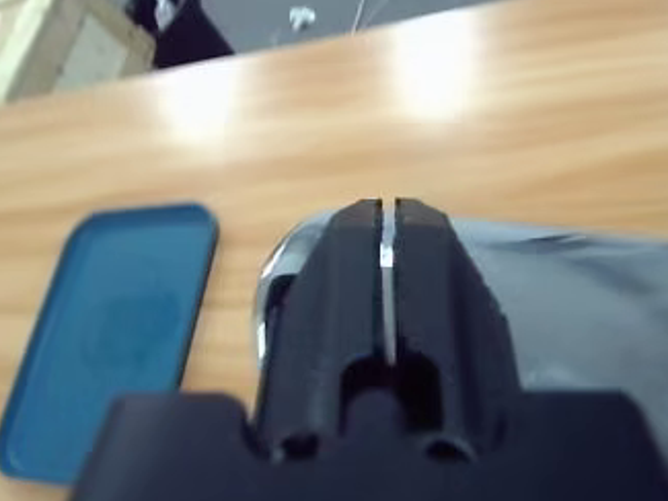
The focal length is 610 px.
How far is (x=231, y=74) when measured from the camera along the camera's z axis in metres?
0.597

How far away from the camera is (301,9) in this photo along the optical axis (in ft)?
6.054

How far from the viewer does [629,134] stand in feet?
1.293

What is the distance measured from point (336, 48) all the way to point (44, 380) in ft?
1.254

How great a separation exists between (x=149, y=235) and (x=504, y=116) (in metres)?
0.319

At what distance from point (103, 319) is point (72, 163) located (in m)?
0.203

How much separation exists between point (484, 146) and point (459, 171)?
0.084 feet

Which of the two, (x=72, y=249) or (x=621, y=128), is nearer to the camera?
(x=621, y=128)

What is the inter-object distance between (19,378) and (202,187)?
0.223m

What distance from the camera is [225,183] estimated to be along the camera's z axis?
1.764ft

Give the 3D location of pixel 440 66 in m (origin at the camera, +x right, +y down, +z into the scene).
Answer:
(0.086, -0.148, 0.488)

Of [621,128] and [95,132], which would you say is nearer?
[621,128]

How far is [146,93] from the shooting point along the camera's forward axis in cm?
64.4

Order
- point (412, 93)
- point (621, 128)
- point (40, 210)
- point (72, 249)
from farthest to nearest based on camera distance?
point (40, 210), point (72, 249), point (412, 93), point (621, 128)

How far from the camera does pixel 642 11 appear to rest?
430 millimetres

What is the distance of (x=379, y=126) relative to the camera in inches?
19.30

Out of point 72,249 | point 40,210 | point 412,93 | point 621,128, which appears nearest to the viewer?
point 621,128

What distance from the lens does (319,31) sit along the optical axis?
176.8 centimetres

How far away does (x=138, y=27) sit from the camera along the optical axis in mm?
1651

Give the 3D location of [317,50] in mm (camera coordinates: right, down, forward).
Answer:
(-15, -183, 559)

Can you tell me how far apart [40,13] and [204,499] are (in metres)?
1.614

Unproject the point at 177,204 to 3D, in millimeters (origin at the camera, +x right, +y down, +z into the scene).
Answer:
(-135, -40, 540)
